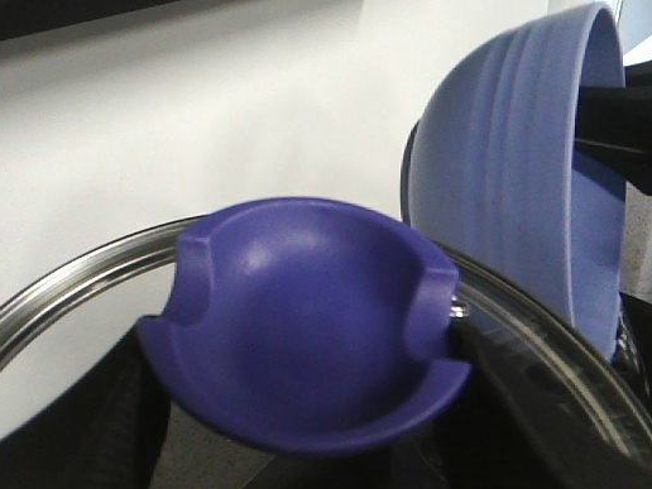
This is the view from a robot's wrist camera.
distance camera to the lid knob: 4.6 inches
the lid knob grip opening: 2.2 inches
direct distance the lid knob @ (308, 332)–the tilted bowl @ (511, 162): 5.0 inches
